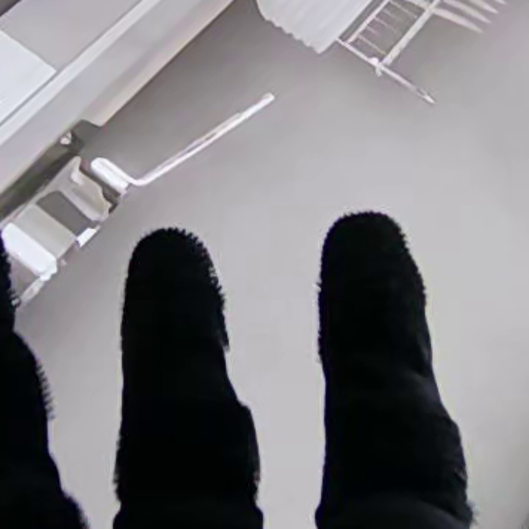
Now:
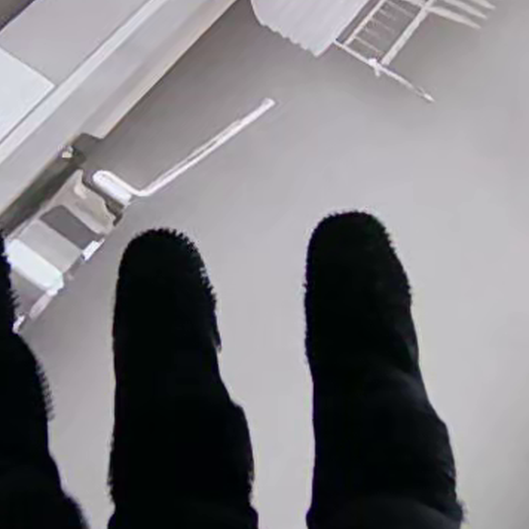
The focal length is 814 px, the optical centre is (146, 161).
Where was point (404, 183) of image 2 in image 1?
[407, 183]
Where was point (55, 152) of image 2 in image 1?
[54, 138]
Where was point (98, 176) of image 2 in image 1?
[96, 163]
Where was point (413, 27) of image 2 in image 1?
[416, 28]
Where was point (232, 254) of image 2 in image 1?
[226, 247]
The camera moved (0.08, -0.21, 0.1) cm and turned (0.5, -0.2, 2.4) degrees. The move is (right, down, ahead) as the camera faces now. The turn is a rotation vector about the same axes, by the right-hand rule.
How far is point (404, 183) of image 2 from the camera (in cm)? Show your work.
Match in image 1: (407, 183)
Lens distortion: small
Corrected for the turn = (407, 183) rotated by (-0.5, 0.2, -2.4) degrees = (411, 179)
Disparity in x = 411 - 404 = 7 px, too small to triangulate
Depth ~ 52.0 cm
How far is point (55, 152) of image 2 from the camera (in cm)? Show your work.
Match in image 1: (54, 138)
Lens distortion: small
Corrected for the turn = (54, 138) rotated by (-0.5, 0.2, -2.4) degrees = (56, 149)
Disparity in y = 149 - 152 = -3 px, too small to triangulate
Depth ~ 51.3 cm
